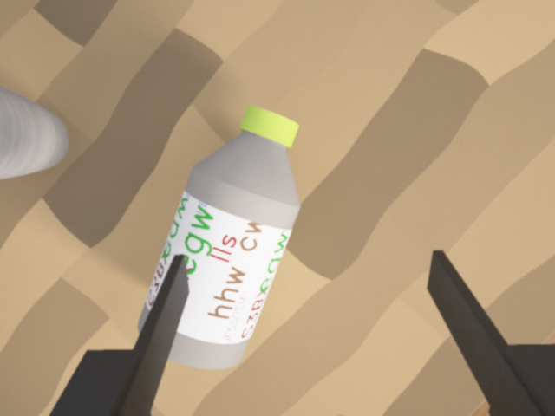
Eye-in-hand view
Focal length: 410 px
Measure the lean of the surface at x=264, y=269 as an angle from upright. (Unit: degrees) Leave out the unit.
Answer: 33
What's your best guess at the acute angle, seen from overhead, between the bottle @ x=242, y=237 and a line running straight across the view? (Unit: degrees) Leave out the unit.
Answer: 69
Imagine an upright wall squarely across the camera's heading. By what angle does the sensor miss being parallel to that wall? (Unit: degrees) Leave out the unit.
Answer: 83
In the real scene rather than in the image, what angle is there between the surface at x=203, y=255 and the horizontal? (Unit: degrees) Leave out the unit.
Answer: 8
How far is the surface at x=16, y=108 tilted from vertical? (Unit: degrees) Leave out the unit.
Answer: 4
